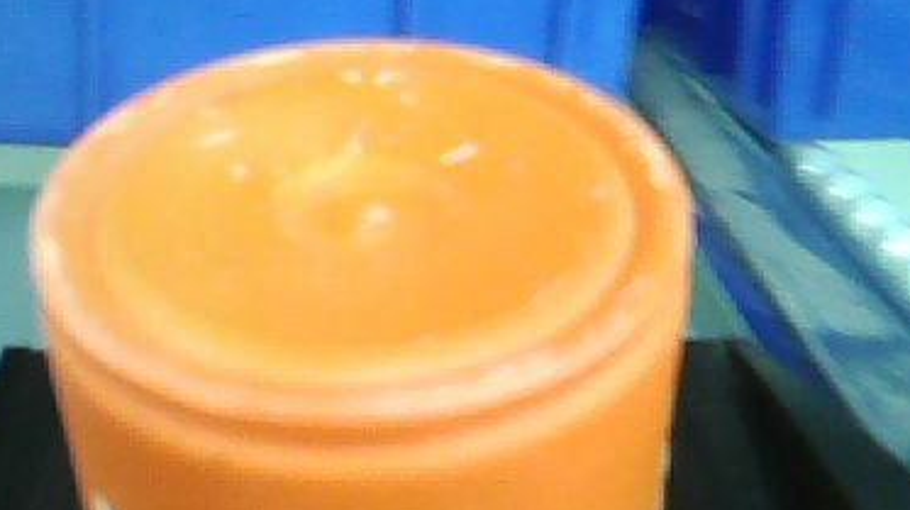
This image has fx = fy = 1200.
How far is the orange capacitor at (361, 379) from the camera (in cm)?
7.7
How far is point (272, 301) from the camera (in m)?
0.07
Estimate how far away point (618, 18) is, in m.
0.52
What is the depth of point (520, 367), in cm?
6.5
